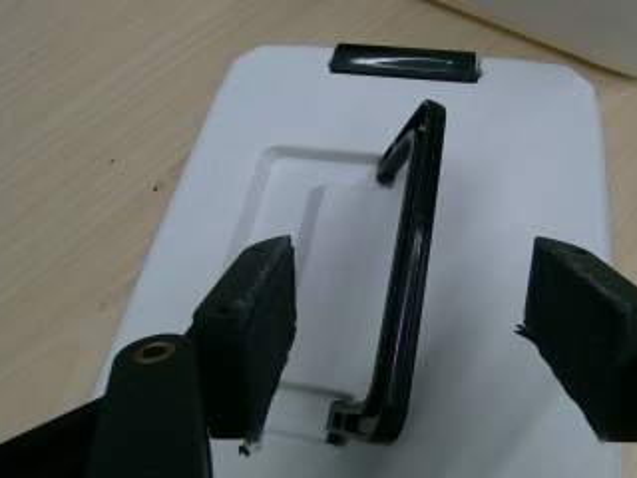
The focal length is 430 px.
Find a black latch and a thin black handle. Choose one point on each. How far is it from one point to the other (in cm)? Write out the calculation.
Black latch: at (405, 60), depth ≈ 19.7 cm
Thin black handle: at (405, 269), depth ≈ 11.3 cm
Offset in the image plane ≈ 9.0 cm
Depth offset = 19.7 − 11.3 = 8.4 cm
Distance = √(offset in the image plane² + depth offset²) = √(9.0² + 8.4²) = 12.3 cm
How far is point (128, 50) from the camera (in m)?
0.263
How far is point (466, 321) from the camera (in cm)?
15.3
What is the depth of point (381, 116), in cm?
18.9
